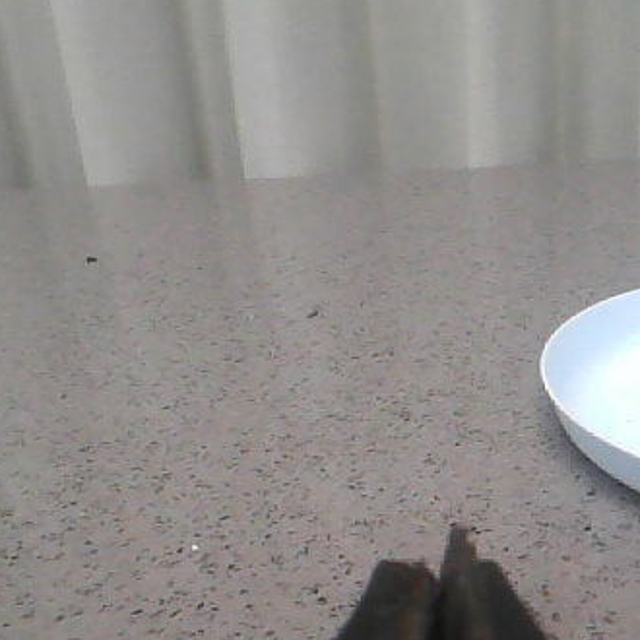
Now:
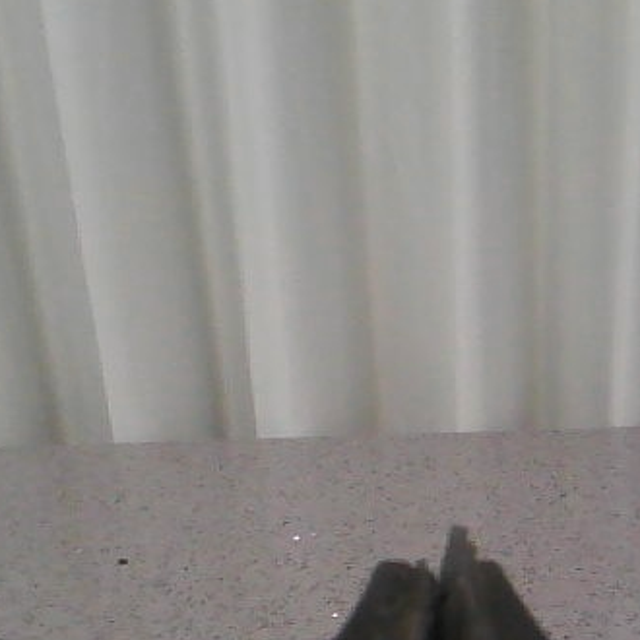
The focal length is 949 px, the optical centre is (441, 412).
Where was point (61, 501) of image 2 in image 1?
[28, 228]
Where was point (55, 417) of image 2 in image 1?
[24, 166]
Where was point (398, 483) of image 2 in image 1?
[403, 206]
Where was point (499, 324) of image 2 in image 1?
[515, 37]
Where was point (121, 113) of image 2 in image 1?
out of view
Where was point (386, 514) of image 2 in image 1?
[390, 226]
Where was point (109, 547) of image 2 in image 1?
[80, 257]
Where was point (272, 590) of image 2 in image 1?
[260, 279]
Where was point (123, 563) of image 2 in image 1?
[94, 266]
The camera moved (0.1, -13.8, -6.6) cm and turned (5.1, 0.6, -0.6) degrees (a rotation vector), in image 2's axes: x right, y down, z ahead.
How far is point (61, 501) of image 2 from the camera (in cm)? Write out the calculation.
Match in image 1: (28, 228)
Lens distortion: small
With the camera's turn undone = (28, 228) rotated by (-5.1, -0.6, 0.6) degrees = (23, 309)
Disparity in y = 309 - 501 = -192 px
Pixels from centre = 309 - 412 = -103 px
Depth = (focal length * move down - pixels from centre * move ahead) / disparity = (949 * (-13.8) - (-103) * (-6.6)) / (-192) = (-13096.2 - 679.8) / (-192) = -13776 / (-192) = 71.8 cm
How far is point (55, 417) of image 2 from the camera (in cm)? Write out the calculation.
Match in image 1: (24, 166)
Lens distortion: small
With the camera's turn undone = (24, 166) rotated by (-5.1, -0.6, 0.6) degrees = (22, 249)
Disparity in y = 249 - 417 = -168 px
Pixels from centre = 249 - 412 = -163 px
Depth = (focal length * move down - pixels from centre * move ahead) / disparity = (949 * (-13.8) - (-163) * (-6.6)) / (-168) = (-13096.2 - 1075.8) / (-168) = -14172 / (-168) = 84.4 cm
